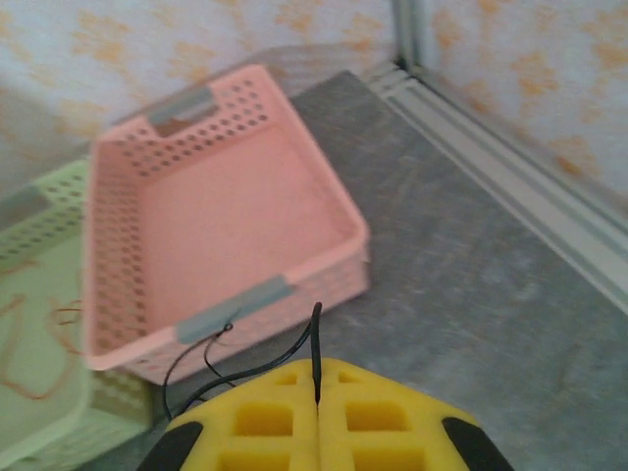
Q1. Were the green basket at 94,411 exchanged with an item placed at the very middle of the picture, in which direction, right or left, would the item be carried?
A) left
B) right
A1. A

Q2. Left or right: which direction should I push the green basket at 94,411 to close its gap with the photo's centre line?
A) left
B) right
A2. B

